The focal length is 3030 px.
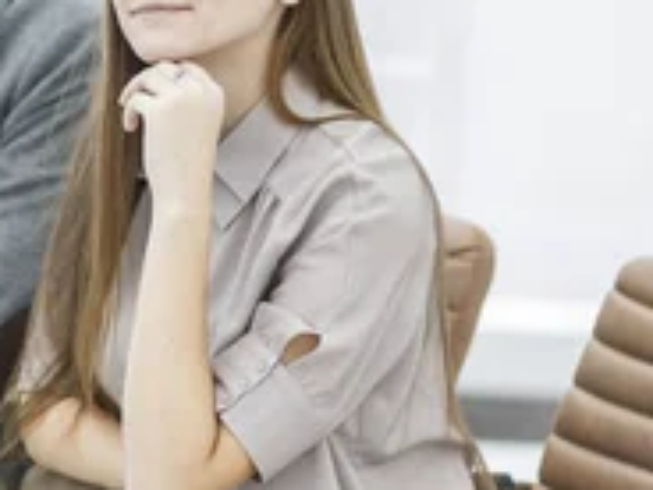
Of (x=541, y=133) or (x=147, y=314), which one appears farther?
(x=541, y=133)

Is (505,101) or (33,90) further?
(505,101)

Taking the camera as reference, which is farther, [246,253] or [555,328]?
[555,328]

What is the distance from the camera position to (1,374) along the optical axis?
2.90 meters

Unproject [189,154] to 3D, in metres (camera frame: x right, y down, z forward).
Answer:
(-0.10, -0.07, 2.33)

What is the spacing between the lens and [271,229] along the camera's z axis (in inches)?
94.8

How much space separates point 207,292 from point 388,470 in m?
0.20

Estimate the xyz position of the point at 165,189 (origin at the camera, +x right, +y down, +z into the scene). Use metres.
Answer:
(-0.12, -0.04, 2.33)

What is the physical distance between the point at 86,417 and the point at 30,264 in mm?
466

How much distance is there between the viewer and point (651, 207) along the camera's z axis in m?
6.83

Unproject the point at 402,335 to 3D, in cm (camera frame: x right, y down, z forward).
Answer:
(6, 7, 239)

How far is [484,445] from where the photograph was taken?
633cm

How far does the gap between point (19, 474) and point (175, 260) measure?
298 millimetres

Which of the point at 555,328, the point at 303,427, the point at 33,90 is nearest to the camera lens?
the point at 303,427

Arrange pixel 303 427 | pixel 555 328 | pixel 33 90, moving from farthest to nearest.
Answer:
pixel 555 328
pixel 33 90
pixel 303 427

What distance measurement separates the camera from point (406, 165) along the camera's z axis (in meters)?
2.43

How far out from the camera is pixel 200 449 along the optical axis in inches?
90.5

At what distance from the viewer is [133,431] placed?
7.52 ft

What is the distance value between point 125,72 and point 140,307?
30 centimetres

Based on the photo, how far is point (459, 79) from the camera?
650cm

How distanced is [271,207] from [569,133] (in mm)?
4391

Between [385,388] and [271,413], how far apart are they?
5.4 inches

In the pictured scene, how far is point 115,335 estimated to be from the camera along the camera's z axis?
2.52 m
